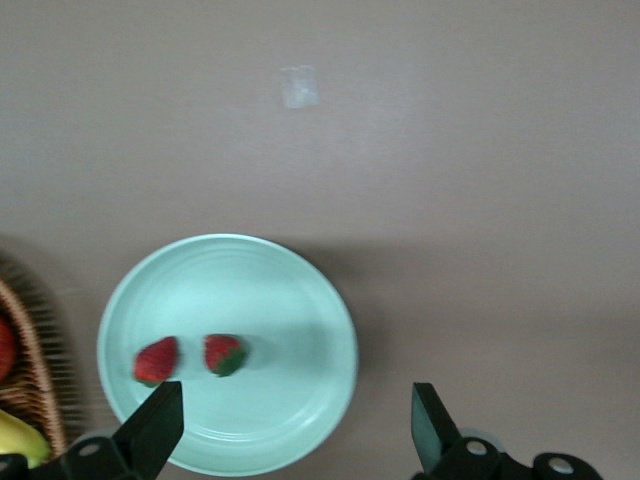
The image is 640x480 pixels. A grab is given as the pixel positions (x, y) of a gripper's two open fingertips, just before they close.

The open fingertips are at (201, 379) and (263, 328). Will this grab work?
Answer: Yes

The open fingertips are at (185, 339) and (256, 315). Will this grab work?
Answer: No

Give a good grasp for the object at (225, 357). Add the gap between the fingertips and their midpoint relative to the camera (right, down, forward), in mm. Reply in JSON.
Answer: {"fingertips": [[194, 372], [262, 326]], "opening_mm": 69, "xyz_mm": [-77, 86, 314]}

